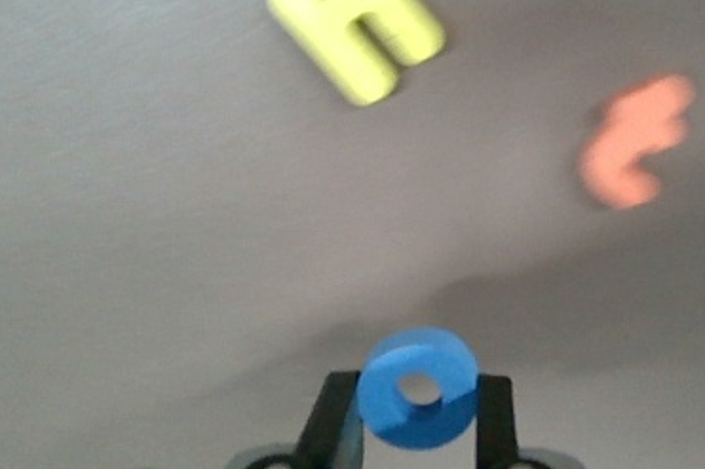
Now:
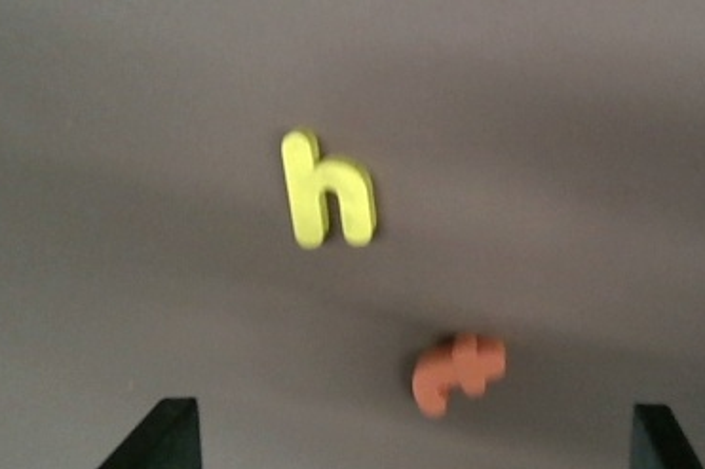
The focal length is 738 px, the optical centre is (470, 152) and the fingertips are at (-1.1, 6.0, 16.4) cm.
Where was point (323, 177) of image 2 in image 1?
[342, 8]
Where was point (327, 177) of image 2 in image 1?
[346, 5]
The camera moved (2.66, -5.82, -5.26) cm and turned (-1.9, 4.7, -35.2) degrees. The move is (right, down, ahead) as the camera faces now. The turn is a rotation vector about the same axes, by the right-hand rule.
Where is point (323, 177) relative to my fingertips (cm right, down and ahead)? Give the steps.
Same point in image 1: (342, 8)
Lens distortion: small
Corrected for the turn = (342, 8) rotated by (1.9, -4.7, 35.2) degrees = (398, -85)
Shift in y = -85 - 177 = -262 px
Pixels from centre = -85 - 152 = -237 px
Depth = (focal length * move down - pixels from centre * move ahead) / shift = (738 * (-5.82) - (-237) * (-5.26)) / (-262) = (-4295.16 - 1246.62) / (-262) = -5541.78 / (-262) = 21.2 cm
Right of the camera = (x - centre x) * depth / focal length = (323 - 470) * 21.2 / 738 = -4.2 cm
Down from the camera = (y - centre y) * depth / focal length = (177 - 152) * 21.2 / 738 = 0.7 cm
From the fingertips = (right, down, depth) - fingertips = (-4.2, 0.7, 21.2) - (-1.1, 6.0, 16.4) = (-3.1, -5.3, 4.8) cm
Between the fingers? no
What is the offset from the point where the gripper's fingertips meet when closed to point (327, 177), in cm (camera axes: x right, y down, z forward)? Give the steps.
Same point in image 1: (346, 5)
Lens distortion: small
Corrected for the turn = (346, 5) rotated by (1.9, -4.7, 35.2) degrees = (403, -85)
Shift in y = -85 - 177 = -262 px
Pixels from centre = -85 - 152 = -237 px
Depth = (focal length * move down - pixels from centre * move ahead) / shift = (738 * (-5.82) - (-237) * (-5.26)) / (-262) = (-4295.16 - 1246.62) / (-262) = -5541.78 / (-262) = 21.2 cm
Right of the camera = (x - centre x) * depth / focal length = (327 - 470) * 21.2 / 738 = -4.1 cm
Down from the camera = (y - centre y) * depth / focal length = (177 - 152) * 21.2 / 738 = 0.7 cm
From the fingertips = (right, down, depth) - fingertips = (-4.1, 0.7, 21.2) - (-1.1, 6.0, 16.4) = (-3.0, -5.3, 4.8) cm
Between the fingers? no
